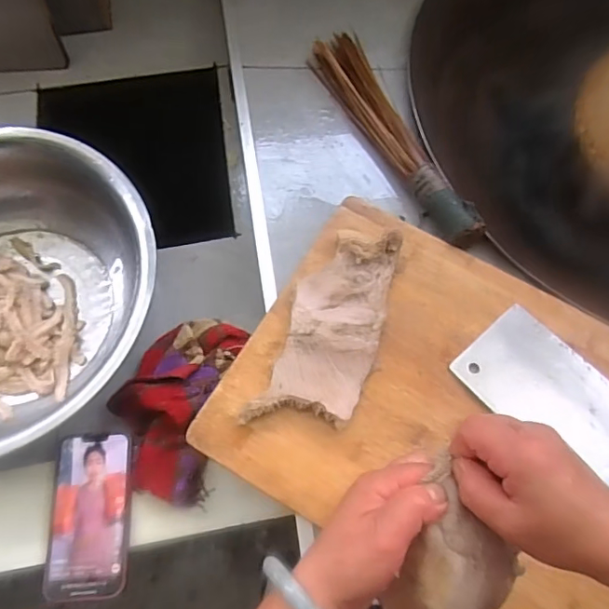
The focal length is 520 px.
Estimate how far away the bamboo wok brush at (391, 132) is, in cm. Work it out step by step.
Edges: (325, 41), (472, 243)
Actual size parallel to the image plane ≈ 29.5 cm
Apparent size = √((472 - 325)² + (243 - 41)²) = 250 px
Distance = focal length · actual size / apparent size = 520 · 29.5 / 250 = 61.4 cm
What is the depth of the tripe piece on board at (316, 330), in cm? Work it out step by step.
Edges: (397, 232), (241, 421)
Actual size parallel to the image plane ≈ 23.7 cm
Apparent size = √((397 - 241)² + (421 - 232)²) = 245 px
Distance = focal length · actual size / apparent size = 520 · 23.7 / 245 = 50.3 cm
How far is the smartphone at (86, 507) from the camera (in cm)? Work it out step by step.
Edges: (97, 434), (82, 601)
Actual size parallel to the image plane ≈ 16.0 cm
Apparent size = √((97 - 82)² + (601 - 434)²) = 168 px
Distance = focal length · actual size / apparent size = 520 · 16.0 / 168 = 49.5 cm
